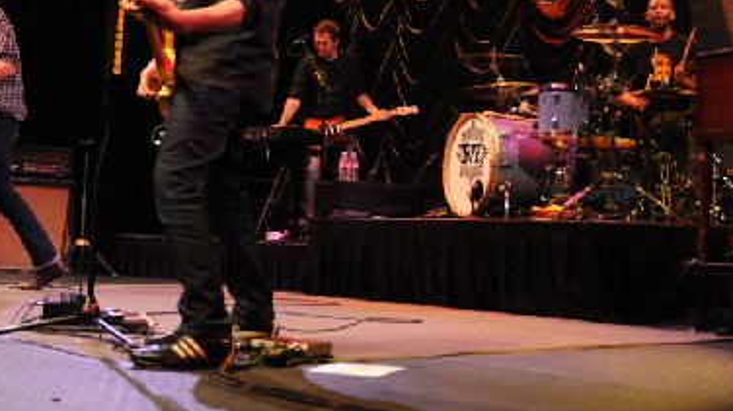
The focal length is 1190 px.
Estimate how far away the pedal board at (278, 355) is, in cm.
422.3
